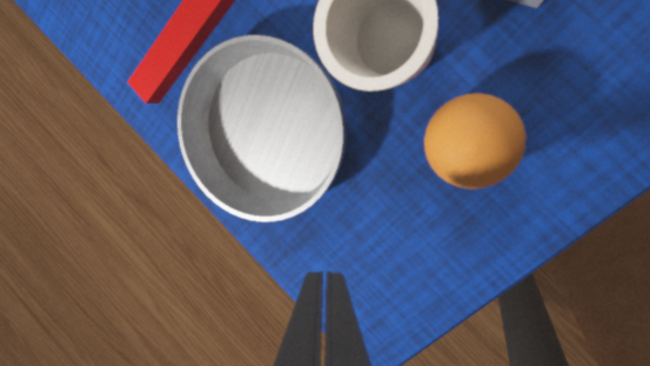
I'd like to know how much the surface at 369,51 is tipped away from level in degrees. 0°.
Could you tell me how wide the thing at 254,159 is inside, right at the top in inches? 3 in.
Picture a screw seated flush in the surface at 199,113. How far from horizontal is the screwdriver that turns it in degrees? 18°.
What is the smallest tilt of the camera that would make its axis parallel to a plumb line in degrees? 23°.
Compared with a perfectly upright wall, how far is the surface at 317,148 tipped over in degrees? 90°.
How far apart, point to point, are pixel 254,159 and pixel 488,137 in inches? 4 in.
